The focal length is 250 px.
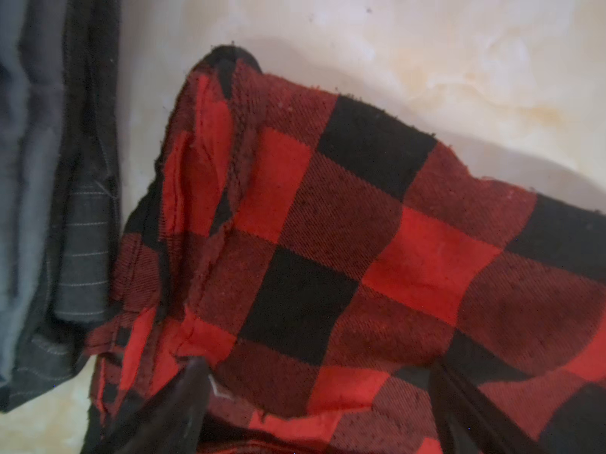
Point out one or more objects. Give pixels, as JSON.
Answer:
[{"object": "plaid shirt", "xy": [355, 235]}]

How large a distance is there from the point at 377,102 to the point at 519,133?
5.9 cm

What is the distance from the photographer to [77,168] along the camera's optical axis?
0.101m

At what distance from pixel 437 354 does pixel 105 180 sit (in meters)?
0.142

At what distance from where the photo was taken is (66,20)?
0.274 feet

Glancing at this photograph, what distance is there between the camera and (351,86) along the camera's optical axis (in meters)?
0.101

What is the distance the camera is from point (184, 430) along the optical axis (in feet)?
0.267

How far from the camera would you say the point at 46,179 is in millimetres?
92

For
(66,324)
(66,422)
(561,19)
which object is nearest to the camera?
(561,19)

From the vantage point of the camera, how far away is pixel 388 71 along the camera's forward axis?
0.326 ft

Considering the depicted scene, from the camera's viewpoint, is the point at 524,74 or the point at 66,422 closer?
the point at 524,74

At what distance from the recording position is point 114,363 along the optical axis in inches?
4.65

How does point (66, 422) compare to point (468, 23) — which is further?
point (66, 422)

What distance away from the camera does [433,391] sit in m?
0.088

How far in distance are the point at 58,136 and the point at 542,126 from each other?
17.9cm

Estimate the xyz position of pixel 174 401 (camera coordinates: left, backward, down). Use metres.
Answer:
(0.037, -0.075, 0.047)

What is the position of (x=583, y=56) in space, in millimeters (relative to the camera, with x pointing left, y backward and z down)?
(-109, -92, -62)

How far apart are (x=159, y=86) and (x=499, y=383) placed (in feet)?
0.577
